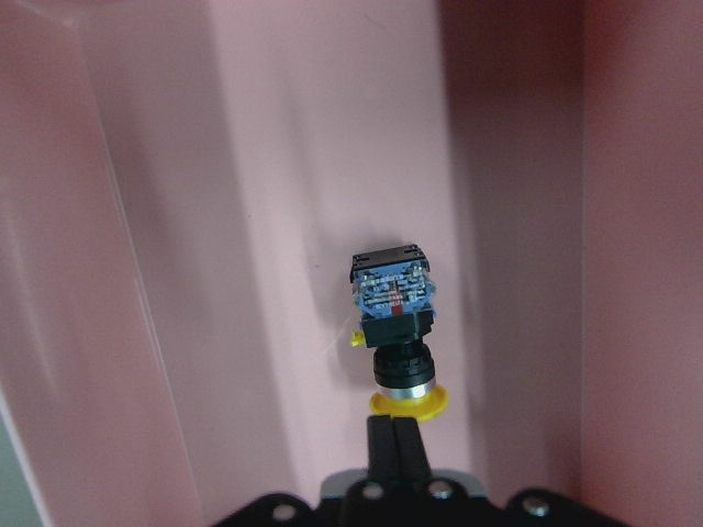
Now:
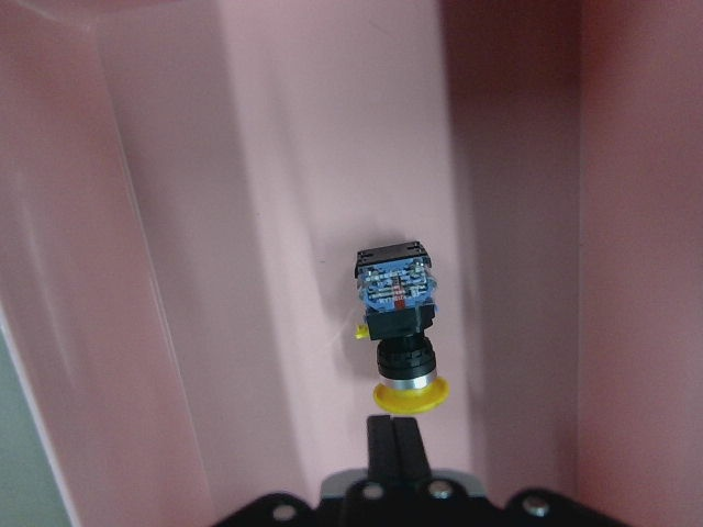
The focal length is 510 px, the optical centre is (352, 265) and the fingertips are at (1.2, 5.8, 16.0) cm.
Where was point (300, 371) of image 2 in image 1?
[293, 380]
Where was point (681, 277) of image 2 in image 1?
[691, 278]
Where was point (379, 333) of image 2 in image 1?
[376, 341]
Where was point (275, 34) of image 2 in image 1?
[266, 31]
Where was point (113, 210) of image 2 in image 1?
[97, 210]
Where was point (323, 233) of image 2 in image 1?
[317, 236]
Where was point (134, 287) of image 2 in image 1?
[119, 290]
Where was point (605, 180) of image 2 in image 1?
[609, 180]
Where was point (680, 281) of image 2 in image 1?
[690, 282]
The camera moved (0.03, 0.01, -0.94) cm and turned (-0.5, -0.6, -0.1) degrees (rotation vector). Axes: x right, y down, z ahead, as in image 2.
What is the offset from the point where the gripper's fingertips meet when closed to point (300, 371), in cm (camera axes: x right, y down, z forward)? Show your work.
In image 1: (293, 380)
Lens distortion: small
Corrected for the turn = (293, 380) rotated by (0.5, 0.6, 0.1) degrees = (298, 375)
Parallax in y = 375 - 371 = 4 px, too small to triangulate
Depth ≈ 27.2 cm
Right of the camera = (x - centre x) * depth / focal length = (300 - 352) * 27.2 / 510 = -2.8 cm
Down from the camera = (y - centre y) * depth / focal length = (371 - 265) * 27.2 / 510 = 5.7 cm
Offset = (right, down, depth) - fingertips = (-2.8, 5.7, 27.2) - (1.2, 5.8, 16.0) = (-4.0, -0.1, 11.2) cm
Between the fingers? no
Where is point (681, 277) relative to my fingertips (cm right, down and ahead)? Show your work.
In image 1: (691, 278)
Lens distortion: small
Corrected for the turn = (691, 278) rotated by (0.5, 0.6, 0.1) degrees = (699, 274)
Parallax in x = 699 - 681 = 18 px
Pixels from centre = 699 - 352 = 347 px
Depth = (focal length * move right - pixels from centre * move ahead) / parallax = (510 * 0.03 - 347 * (-0.94)) / 18 = (15.3 - (-326.18)) / 18 = 341.48 / 18 = 19.0 cm
Right of the camera = (x - centre x) * depth / focal length = (681 - 352) * 19.0 / 510 = 12.3 cm
Down from the camera = (y - centre y) * depth / focal length = (277 - 265) * 19.0 / 510 = 0.4 cm
Offset = (right, down, depth) - fingertips = (12.3, 0.4, 19.0) - (1.2, 5.8, 16.0) = (11.1, -5.4, 3.0) cm
Between the fingers? no
